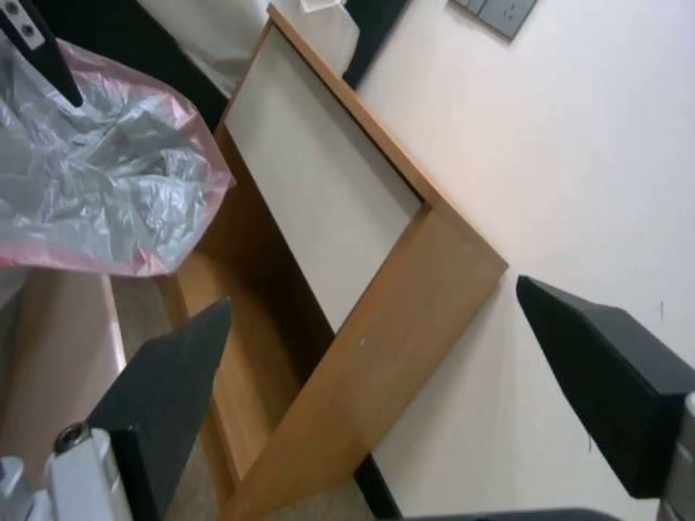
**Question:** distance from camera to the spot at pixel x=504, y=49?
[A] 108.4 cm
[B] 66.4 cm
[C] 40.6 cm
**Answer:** [B]

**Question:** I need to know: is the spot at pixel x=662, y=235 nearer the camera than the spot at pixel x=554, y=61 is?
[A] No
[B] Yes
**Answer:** [B]

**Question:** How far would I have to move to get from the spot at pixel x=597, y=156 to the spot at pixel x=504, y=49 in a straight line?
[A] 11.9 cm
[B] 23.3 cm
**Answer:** [B]

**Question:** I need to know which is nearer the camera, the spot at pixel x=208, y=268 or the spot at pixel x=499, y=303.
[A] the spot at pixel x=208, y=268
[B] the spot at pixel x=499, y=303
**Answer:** [B]

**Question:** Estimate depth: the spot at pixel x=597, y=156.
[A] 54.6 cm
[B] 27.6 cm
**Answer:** [A]

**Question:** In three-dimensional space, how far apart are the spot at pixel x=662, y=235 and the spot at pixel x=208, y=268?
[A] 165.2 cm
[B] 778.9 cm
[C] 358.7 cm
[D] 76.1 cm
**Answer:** [D]

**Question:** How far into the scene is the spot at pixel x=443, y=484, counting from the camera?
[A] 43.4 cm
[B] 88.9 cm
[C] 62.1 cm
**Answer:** [C]

